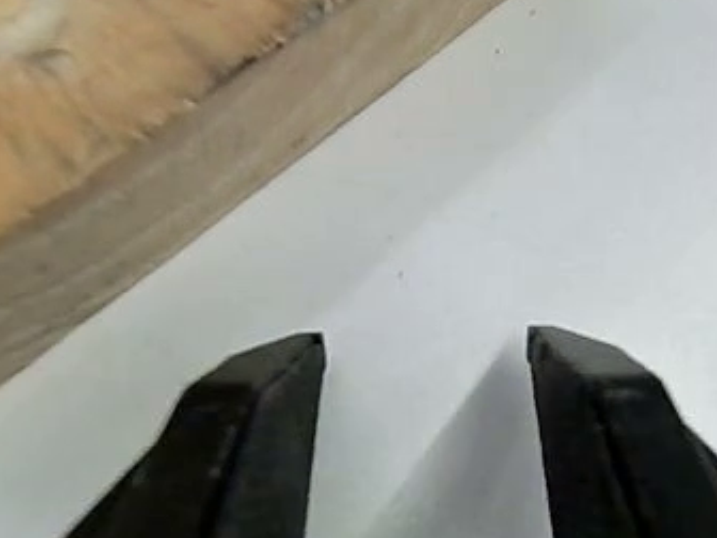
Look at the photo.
Q1. Depth of the surface at (103, 521) from the viewer?
A1. around 6.5 cm

Q2. How much distance separates the camera from the surface at (82, 378)?
A2. around 10.9 cm

Q3. Work out how far the surface at (28, 353) is from the camera's viewpoint.
A3. around 10.8 cm

